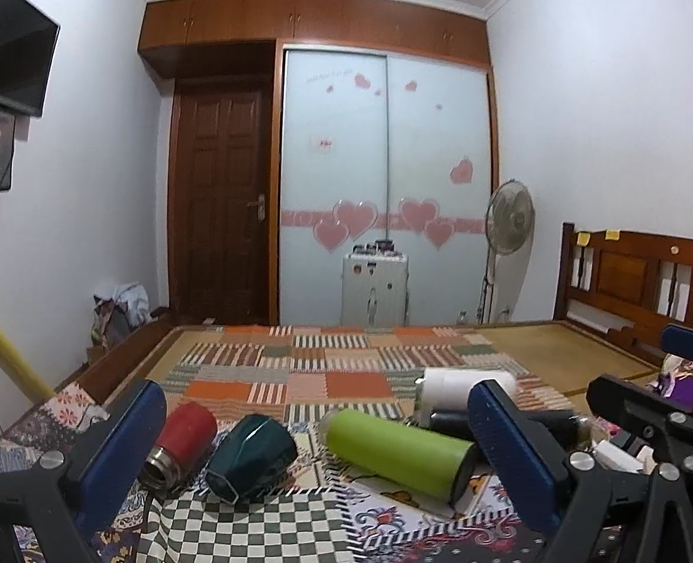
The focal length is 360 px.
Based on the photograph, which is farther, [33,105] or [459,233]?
[459,233]

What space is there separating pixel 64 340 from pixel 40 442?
49.52 inches

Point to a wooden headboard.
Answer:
(672, 288)

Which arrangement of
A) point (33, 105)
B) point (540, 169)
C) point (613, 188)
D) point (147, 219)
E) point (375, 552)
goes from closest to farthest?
point (375, 552) < point (33, 105) < point (613, 188) < point (540, 169) < point (147, 219)

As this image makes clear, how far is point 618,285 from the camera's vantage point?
1.305m

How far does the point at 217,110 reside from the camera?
8.611ft

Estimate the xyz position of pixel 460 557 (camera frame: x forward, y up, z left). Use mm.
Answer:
(236, -237, -104)

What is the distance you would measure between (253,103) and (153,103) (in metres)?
0.836

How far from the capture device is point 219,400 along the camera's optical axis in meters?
0.880

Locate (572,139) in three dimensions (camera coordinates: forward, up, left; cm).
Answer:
(156.2, 74.6, -122.4)

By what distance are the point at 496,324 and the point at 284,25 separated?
2.269 metres

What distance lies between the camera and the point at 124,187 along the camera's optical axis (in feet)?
6.665

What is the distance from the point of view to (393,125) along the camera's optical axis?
2254mm

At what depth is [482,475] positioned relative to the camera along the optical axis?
1.177 feet

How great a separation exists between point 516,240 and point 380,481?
6.298ft

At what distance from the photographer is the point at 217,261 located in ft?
9.289

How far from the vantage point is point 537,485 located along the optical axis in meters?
0.068

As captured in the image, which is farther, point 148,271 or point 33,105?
point 148,271
